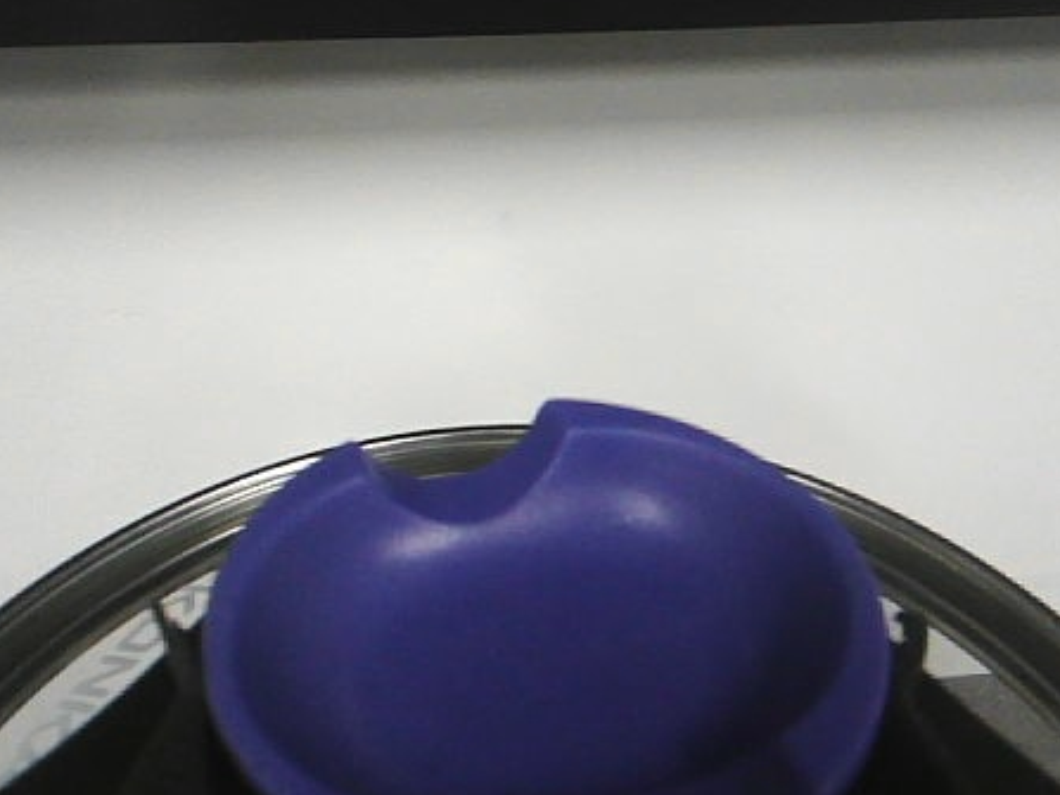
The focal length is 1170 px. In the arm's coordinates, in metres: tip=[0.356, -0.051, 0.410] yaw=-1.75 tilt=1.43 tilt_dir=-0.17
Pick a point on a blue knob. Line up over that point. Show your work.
Blue knob: at (567, 675)
Going straight down, the gripper lands at: (540, 687)
Offset right in the image ≈ 0.002 m
Offset up in the image ≈ -0.007 m
Image right, in the arm's axes = (cos(yaw), sin(yaw)) = (cos(-1.75), sin(-1.75)) = (-0.178, -0.984)
Image up, in the arm's axes = (-sin(yaw), cos(yaw)) = (0.984, -0.178)
Move = offset right × image right + offset up × image up = 0.002 × (-0.178, -0.984) + (-0.007) × (0.984, -0.178) = (-0.007, -0.001) m
New position = tip + move = (0.356, -0.051) + (-0.007, -0.001) = (0.349, -0.052) m
Distance to move = √((-0.007)² + (-0.001)²) = 0.007 m
Lined up before the move (within 0.02 m)? 0.007 < 0.02, so yes
